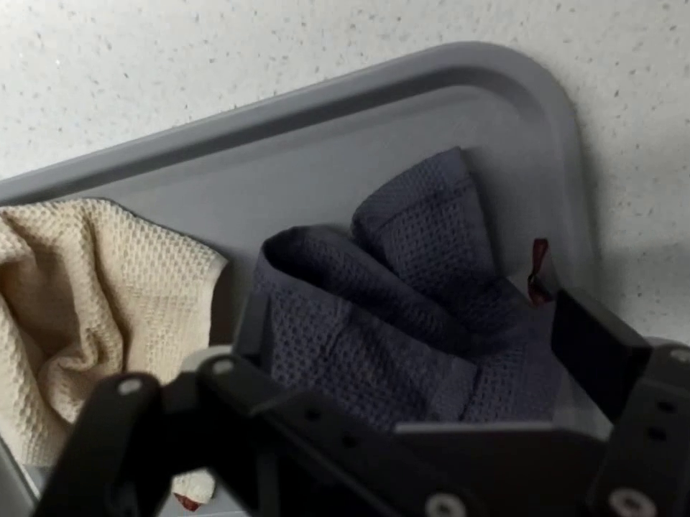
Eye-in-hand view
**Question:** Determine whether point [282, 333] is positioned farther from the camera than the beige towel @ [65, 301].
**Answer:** No.

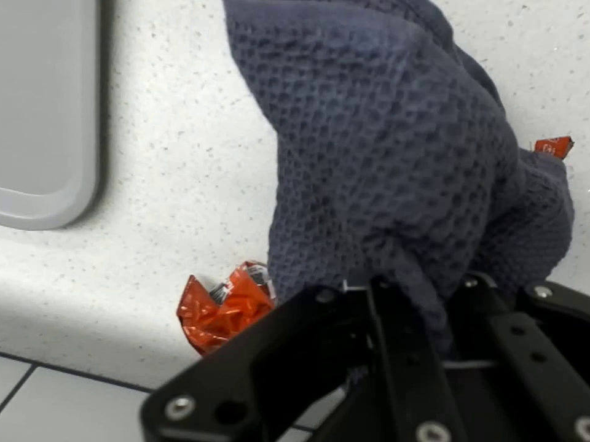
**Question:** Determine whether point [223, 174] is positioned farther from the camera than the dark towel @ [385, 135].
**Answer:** Yes.

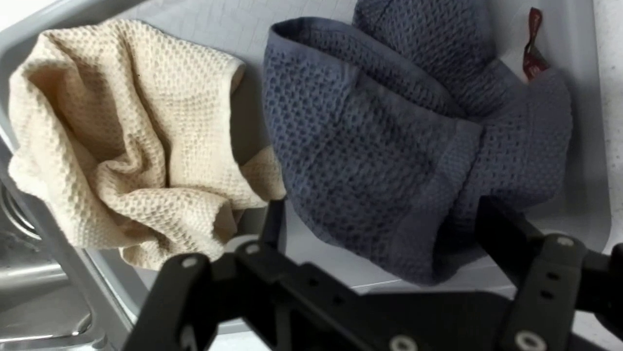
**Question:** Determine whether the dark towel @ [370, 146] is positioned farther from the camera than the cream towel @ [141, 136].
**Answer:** No.

